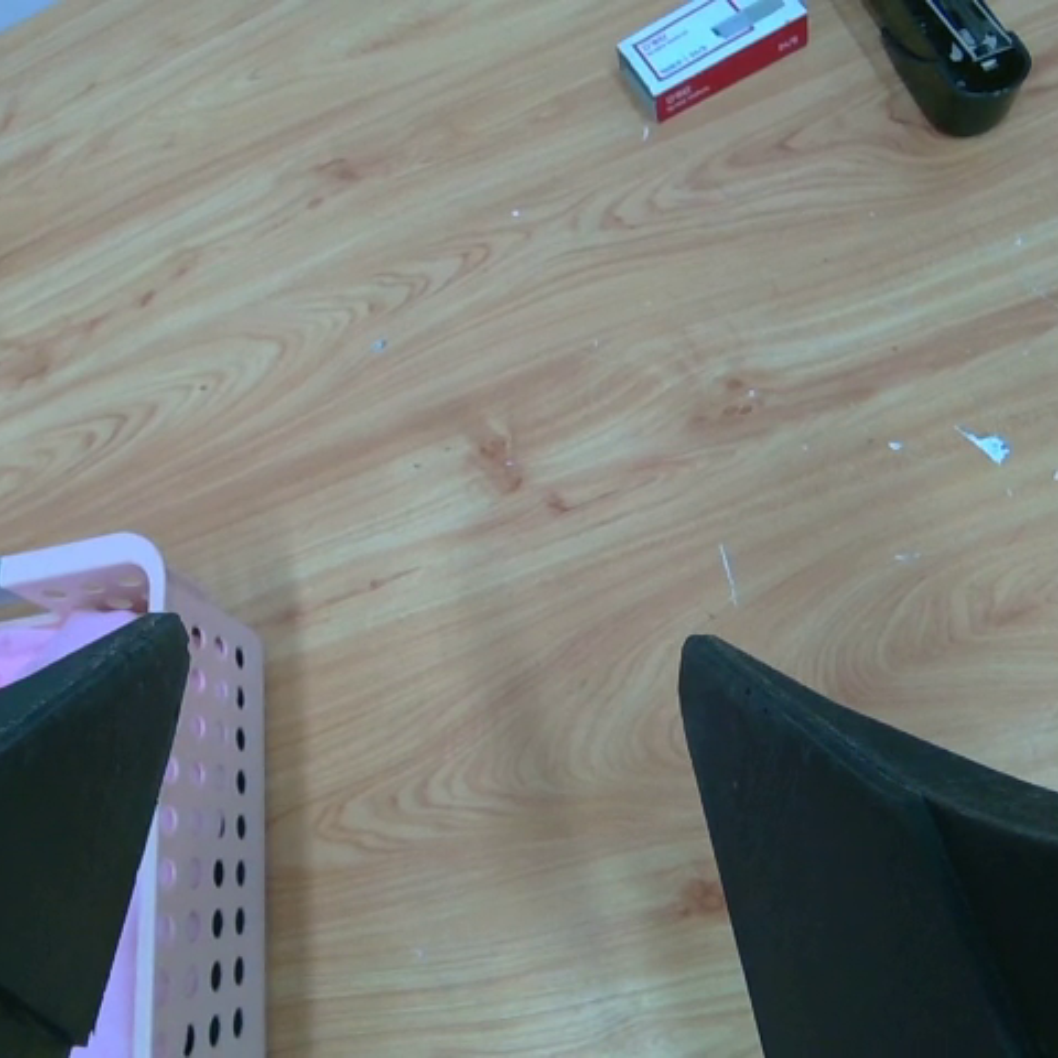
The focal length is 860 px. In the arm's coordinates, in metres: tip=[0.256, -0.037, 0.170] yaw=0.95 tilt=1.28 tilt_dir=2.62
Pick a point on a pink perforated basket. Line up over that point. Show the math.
Pink perforated basket: pixel (201, 891)
Where the gripper would land: (584, 766)
Gap right in the picture ≈ -0.109 m
Gap up in the picture ≈ -0.042 m
Picture right, in the arm's axes = (cos(yaw), sin(yaw)) = (cos(0.95), sin(0.95)) = (0.582, 0.813)
Picture up, in the arm's axes = (-sin(yaw), cos(yaw)) = (-0.813, 0.582)
Move = gap right · picture right + gap up · picture up = -0.109 · (0.582, 0.813) + (-0.042) · (-0.813, 0.582) = (-0.029, -0.113) m
New position = tip + move = (0.256, -0.037) + (-0.029, -0.113) = (0.227, -0.150) m
Length of the move = √((-0.029)² + (-0.113)²) = 0.117 m
Lined up to begin with (within 0.02 m)? 0.117 ≥ 0.02, so no
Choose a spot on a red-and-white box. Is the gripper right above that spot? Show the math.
Red-and-white box: pixel (706, 45)
Where the gripper would land: (584, 766)
Gap right in the picture ≈ 0.069 m
Gap up in the picture ≈ 0.288 m
Picture right, in the arm's axes = (cos(yaw), sin(yaw)) = (cos(0.95), sin(0.95)) = (0.582, 0.813)
Picture up, in the arm's axes = (-sin(yaw), cos(yaw)) = (-0.813, 0.582)
Move = gap right · picture right + gap up · picture up = 0.069 · (0.582, 0.813) + 0.288 · (-0.813, 0.582) = (-0.194, 0.224) m
New position = tip + move = (0.256, -0.037) + (-0.194, 0.224) = (0.062, 0.187) m
Length of the move = √((-0.194)² + 0.224²) = 0.296 m
Lined up (within 0.02 m)? 0.296 ≥ 0.02, so no
